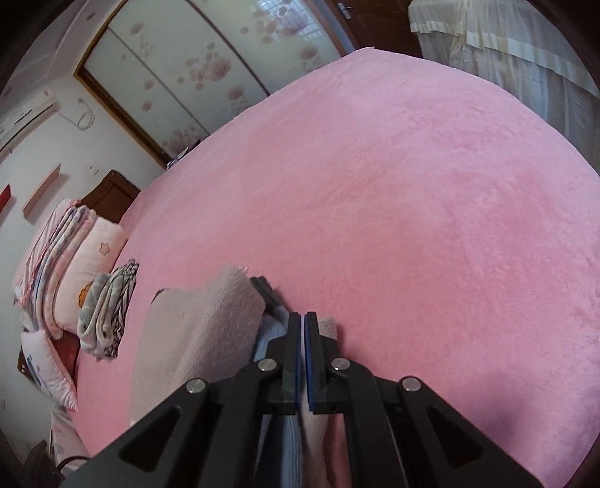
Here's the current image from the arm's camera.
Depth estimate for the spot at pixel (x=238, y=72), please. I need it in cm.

Looks like 135.3 centimetres.

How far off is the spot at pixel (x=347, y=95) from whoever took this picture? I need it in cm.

About 42.6 centimetres from the camera.

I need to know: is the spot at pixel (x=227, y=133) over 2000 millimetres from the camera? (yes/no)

no

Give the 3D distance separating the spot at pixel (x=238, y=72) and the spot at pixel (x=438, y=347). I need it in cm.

~207.8 centimetres

